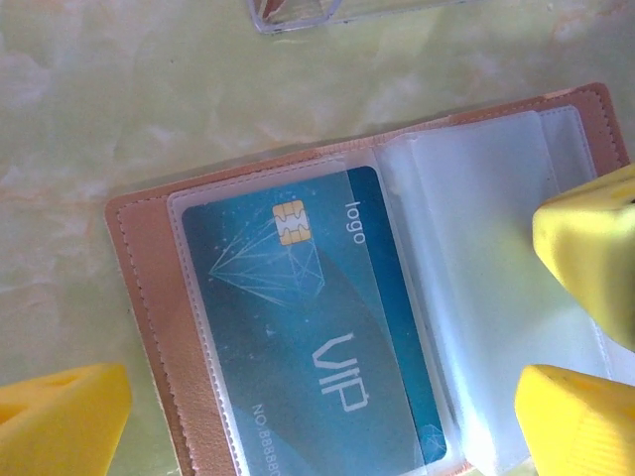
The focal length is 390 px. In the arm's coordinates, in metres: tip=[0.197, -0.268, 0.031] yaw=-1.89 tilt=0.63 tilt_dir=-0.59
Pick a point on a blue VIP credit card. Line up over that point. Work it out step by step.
Blue VIP credit card: pixel (308, 337)
Where the gripper would land: (314, 351)
Gap right in the image: about -0.001 m
Gap up in the image: about 0.004 m
Image right, in the arm's axes = (cos(yaw), sin(yaw)) = (cos(-1.89), sin(-1.89)) = (-0.314, -0.949)
Image up, in the arm's axes = (-sin(yaw), cos(yaw)) = (0.949, -0.314)
Move = gap right * image right + gap up * image up = -0.001 * (-0.314, -0.949) + 0.004 * (0.949, -0.314) = (0.004, 0.000) m
Target = tip + move = (0.197, -0.268) + (0.004, 0.000) = (0.201, -0.268) m
Distance to move = sqrt(0.004^2 + 0.000^2) = 0.004 m
Lined up to begin with (within 0.02 m)? 0.004 < 0.02, so yes
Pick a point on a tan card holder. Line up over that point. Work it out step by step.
Tan card holder: pixel (148, 297)
Where the gripper would land: (314, 351)
Gap right in the image: about -0.044 m
Gap up in the image: about 0.014 m
Image right, in the arm's axes = (cos(yaw), sin(yaw)) = (cos(-1.89), sin(-1.89)) = (-0.314, -0.949)
Image up, in the arm's axes = (-sin(yaw), cos(yaw)) = (0.949, -0.314)
Move = gap right * image right + gap up * image up = -0.044 * (-0.314, -0.949) + 0.014 * (0.949, -0.314) = (0.027, 0.037) m
Target = tip + move = (0.197, -0.268) + (0.027, 0.037) = (0.224, -0.231) m
Distance to move = sqrt(0.027^2 + 0.037^2) = 0.046 m
Lined up to begin with (within 0.02 m)? 0.046 >= 0.02, so no
